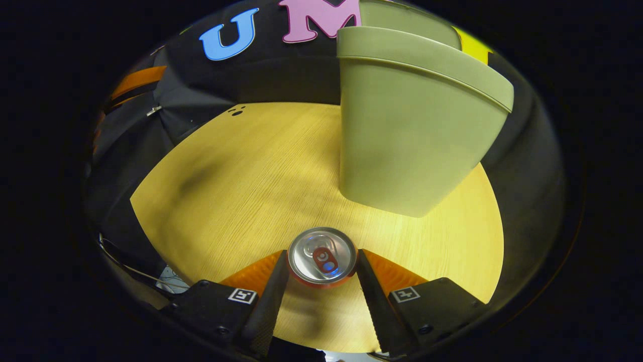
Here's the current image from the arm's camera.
The distance between the lens and the pale green bin near (x=411, y=136) is 13.1 cm.
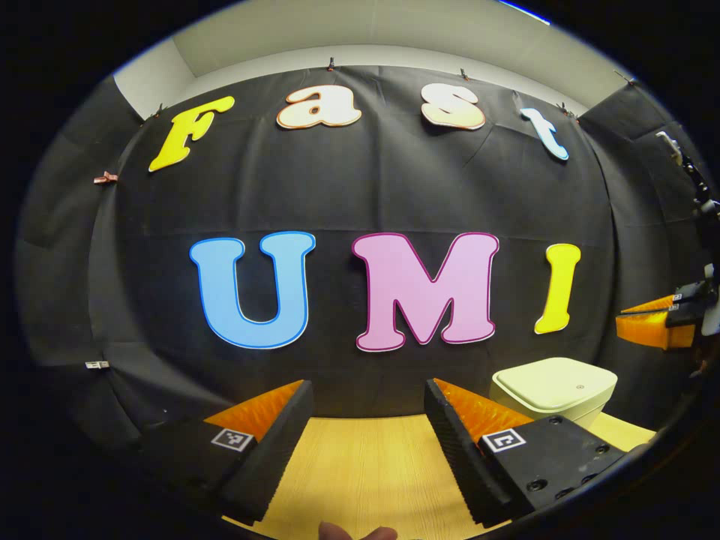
The distance between the lens and the point at (x=169, y=261) is 50.1 cm.
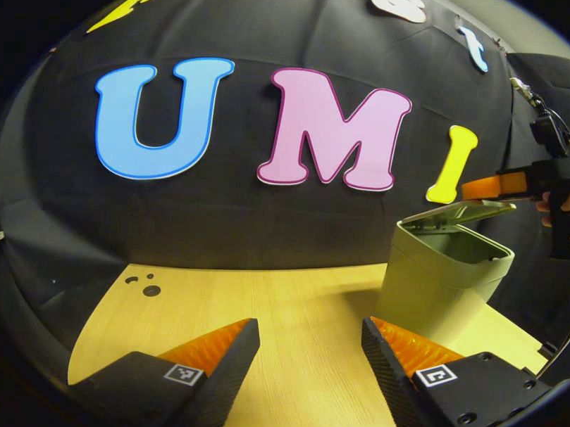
The distance between the lens and the pale green desktop bin near (x=442, y=286) is 26.8 cm.
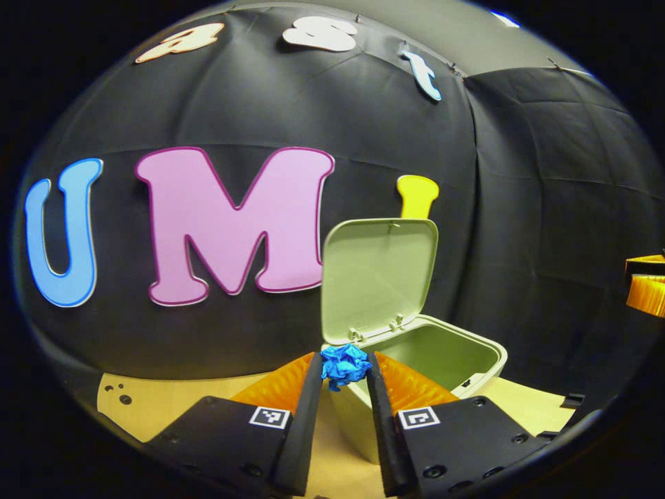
The distance between the lens and the point at (x=474, y=355) is 22.9 cm.
